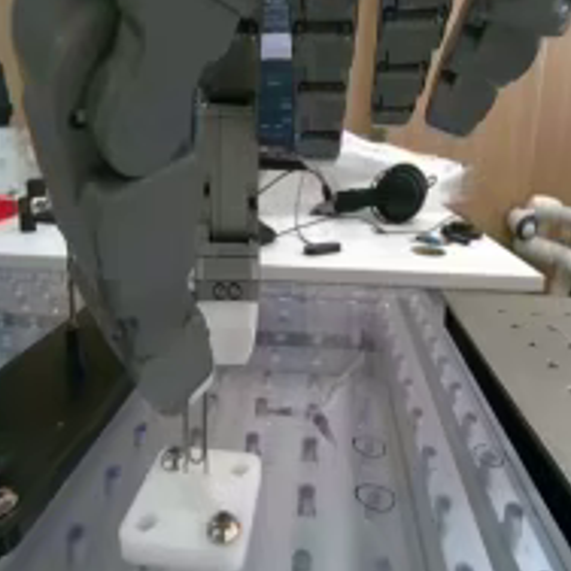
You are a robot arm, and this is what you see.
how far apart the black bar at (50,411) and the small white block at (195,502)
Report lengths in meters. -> 0.085 m
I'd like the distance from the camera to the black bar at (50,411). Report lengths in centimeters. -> 18.3 cm
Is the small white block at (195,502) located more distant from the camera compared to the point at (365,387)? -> no
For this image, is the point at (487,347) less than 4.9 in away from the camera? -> no
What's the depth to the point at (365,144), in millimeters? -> 1006 mm
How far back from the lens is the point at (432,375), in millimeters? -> 229 mm
